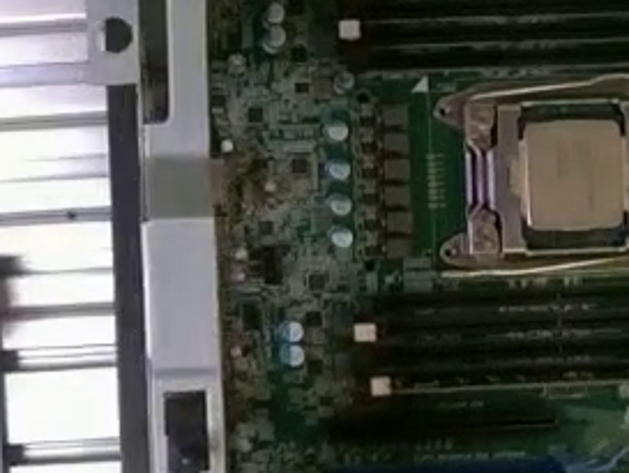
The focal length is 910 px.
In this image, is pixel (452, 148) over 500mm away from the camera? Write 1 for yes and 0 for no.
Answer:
0
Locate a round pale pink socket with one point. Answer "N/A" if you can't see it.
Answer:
N/A
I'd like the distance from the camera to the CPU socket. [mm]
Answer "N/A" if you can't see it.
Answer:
376mm
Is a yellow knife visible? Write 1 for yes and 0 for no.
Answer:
0
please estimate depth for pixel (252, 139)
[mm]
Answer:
362mm
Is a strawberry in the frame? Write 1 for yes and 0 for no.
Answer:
0
